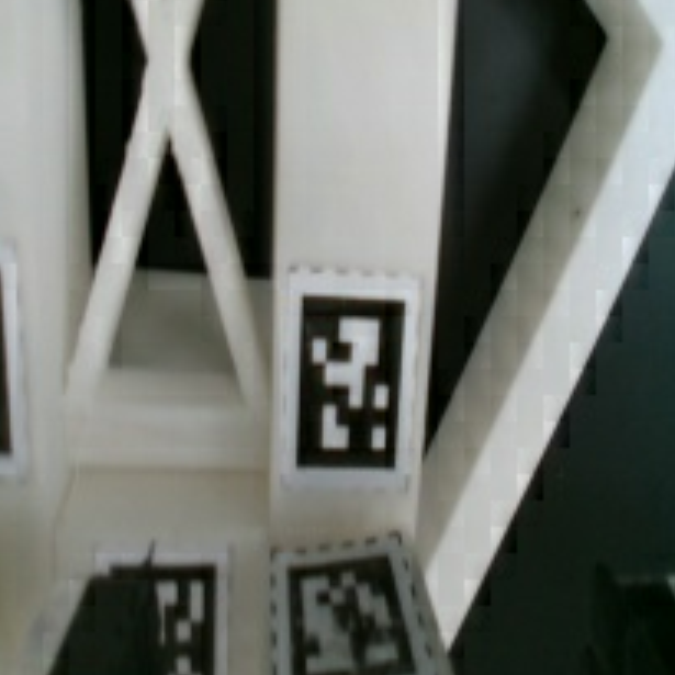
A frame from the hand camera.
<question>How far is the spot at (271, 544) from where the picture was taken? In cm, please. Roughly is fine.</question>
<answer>approx. 10 cm</answer>
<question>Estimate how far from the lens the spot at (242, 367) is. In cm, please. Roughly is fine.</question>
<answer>approx. 10 cm</answer>
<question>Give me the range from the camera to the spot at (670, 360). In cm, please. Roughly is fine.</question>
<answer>approx. 23 cm</answer>
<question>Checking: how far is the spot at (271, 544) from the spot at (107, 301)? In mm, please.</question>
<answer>approx. 40 mm</answer>
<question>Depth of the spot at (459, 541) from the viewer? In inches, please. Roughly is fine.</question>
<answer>approx. 8 in</answer>
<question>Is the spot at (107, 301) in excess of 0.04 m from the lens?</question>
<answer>yep</answer>
